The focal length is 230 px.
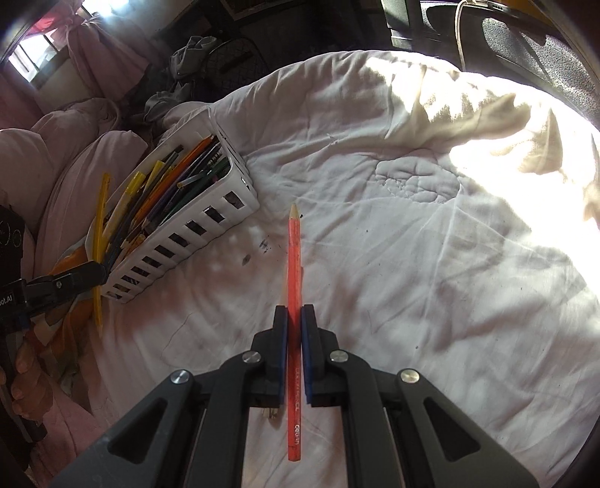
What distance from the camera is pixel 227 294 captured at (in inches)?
7.73

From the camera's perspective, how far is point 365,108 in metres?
0.16

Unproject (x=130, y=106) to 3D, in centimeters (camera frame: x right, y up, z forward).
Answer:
(-56.2, 49.8, 52.1)

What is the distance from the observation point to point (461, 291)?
0.329ft

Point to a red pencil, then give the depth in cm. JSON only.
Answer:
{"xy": [293, 255], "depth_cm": 13.2}

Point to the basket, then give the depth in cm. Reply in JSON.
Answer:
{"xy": [239, 198], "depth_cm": 21.0}

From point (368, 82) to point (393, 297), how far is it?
0.559ft

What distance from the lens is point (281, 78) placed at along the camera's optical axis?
19.9cm

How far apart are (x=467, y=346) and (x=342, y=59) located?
0.24 metres

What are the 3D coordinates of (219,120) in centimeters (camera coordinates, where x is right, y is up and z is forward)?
(-10.1, 17.8, 26.3)

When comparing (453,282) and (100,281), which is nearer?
(453,282)

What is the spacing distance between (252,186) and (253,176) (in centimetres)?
1.6

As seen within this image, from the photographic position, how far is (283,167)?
232 millimetres

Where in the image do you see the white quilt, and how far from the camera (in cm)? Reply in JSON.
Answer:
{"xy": [413, 281], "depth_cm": 12.0}

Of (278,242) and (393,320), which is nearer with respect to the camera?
(393,320)

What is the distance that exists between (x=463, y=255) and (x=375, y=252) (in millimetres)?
57

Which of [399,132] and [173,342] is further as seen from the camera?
[173,342]

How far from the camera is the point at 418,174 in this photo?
144mm

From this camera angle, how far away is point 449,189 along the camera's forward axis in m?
0.13

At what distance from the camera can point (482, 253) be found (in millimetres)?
101
